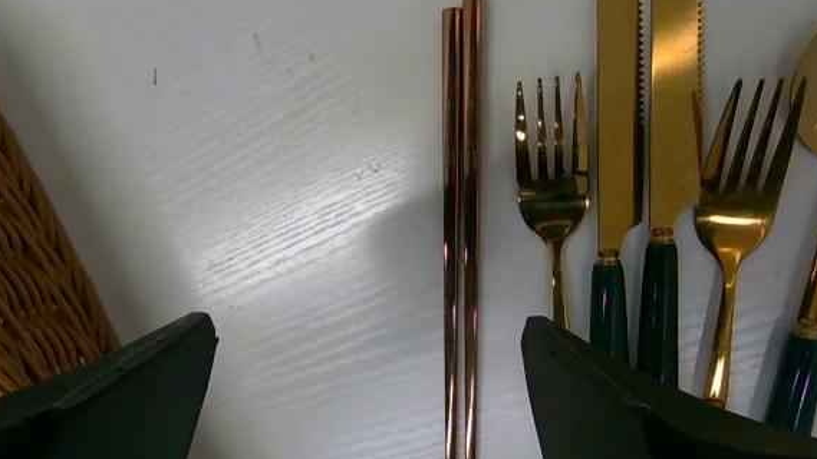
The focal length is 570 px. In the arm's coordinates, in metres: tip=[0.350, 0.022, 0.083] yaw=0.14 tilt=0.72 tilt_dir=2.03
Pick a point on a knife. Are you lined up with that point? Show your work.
Knife: pixel (677, 98)
Going straight down, the gripper lands at: (421, 271)
Offset right in the image ≈ 0.082 m
Offset up in the image ≈ 0.062 m
Image right, in the arm's axes = (cos(yaw), sin(yaw)) = (cos(0.14), sin(0.14)) = (0.990, 0.140)
Image up, in the arm's axes = (-sin(yaw), cos(yaw)) = (-0.140, 0.990)
Move = offset right × image right + offset up × image up = 0.082 × (0.990, 0.140) + 0.062 × (-0.140, 0.990) = (0.073, 0.073) m
New position = tip + move = (0.350, 0.022) + (0.073, 0.073) = (0.423, 0.095) m
Length of the move = √(0.073² + 0.073²) = 0.103 m
Lined up (within 0.02 m)? 0.103 ≥ 0.02, so no
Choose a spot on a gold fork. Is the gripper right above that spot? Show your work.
Gold fork: pixel (552, 201)
Going straight down, the gripper lands at: (421, 271)
Offset right in the image ≈ 0.045 m
Offset up in the image ≈ 0.028 m
Image right, in the arm's axes = (cos(yaw), sin(yaw)) = (cos(0.14), sin(0.14)) = (0.990, 0.140)
Image up, in the arm's axes = (-sin(yaw), cos(yaw)) = (-0.140, 0.990)
Move = offset right × image right + offset up × image up = 0.045 × (0.990, 0.140) + 0.028 × (-0.140, 0.990) = (0.041, 0.034) m
New position = tip + move = (0.350, 0.022) + (0.041, 0.034) = (0.391, 0.056) m
Length of the move = √(0.041² + 0.034²) = 0.053 m
Lined up (within 0.02 m)? 0.053 ≥ 0.02, so no
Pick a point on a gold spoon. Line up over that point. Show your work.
Gold spoon: pixel (800, 370)
Going straight down, the gripper lands at: (421, 271)
Offset right in the image ≈ 0.128 m
Offset up in the image ≈ -0.025 m
Image right, in the arm's axes = (cos(yaw), sin(yaw)) = (cos(0.14), sin(0.14)) = (0.990, 0.140)
Image up, in the arm's axes = (-sin(yaw), cos(yaw)) = (-0.140, 0.990)
Move = offset right × image right + offset up × image up = 0.128 × (0.990, 0.140) + (-0.025) × (-0.140, 0.990) = (0.130, -0.007) m
New position = tip + move = (0.350, 0.022) + (0.130, -0.007) = (0.480, 0.015) m
Length of the move = √(0.130² + (-0.007)²) = 0.130 m
Lined up before the move (within 0.02 m)? 0.130 ≥ 0.02, so no
